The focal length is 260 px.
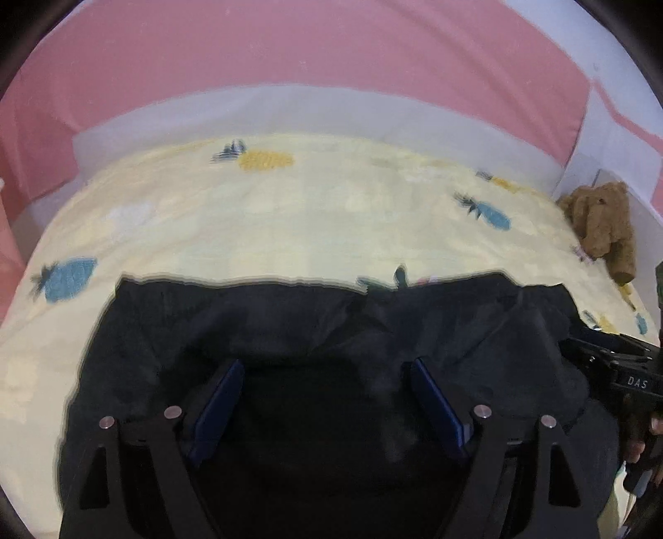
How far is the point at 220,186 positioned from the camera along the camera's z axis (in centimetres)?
38.2

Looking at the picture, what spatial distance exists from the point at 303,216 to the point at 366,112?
375 mm

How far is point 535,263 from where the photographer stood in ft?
1.31

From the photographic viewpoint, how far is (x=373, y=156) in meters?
0.54

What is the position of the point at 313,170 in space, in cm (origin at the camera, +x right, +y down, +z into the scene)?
(-2.8, -23.1, 45.8)

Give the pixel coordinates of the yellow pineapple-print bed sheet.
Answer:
(289, 216)

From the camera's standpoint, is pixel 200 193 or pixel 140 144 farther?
pixel 140 144

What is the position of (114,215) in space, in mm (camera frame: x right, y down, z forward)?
(-356, -122, 302)

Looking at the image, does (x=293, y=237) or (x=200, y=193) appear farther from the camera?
(x=200, y=193)

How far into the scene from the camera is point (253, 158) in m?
0.46

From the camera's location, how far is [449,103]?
48.2 centimetres

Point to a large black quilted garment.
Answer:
(289,331)

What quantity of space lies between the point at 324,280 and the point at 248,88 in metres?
0.50

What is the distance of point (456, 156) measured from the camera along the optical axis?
60.3 cm

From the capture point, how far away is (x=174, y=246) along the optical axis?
287 millimetres

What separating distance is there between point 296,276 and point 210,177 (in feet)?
0.94

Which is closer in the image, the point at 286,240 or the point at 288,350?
the point at 288,350

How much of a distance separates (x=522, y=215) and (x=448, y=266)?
464mm

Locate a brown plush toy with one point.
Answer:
(600, 224)

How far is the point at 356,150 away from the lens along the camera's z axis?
53.5 centimetres
